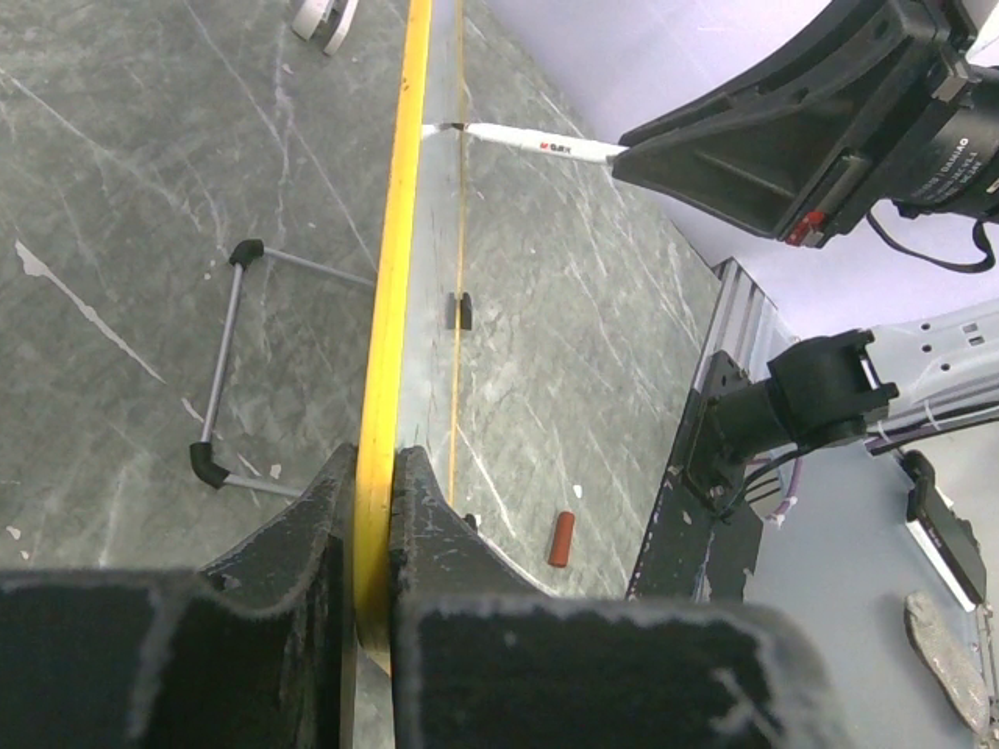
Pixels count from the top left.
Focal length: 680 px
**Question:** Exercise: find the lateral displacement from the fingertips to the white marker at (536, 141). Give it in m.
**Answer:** My estimate is 0.07 m to the right.

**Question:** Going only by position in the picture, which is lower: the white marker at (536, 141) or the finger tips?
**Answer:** The finger tips are lower in the picture.

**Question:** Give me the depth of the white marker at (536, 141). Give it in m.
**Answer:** The white marker at (536, 141) sits about 0.33 m away.

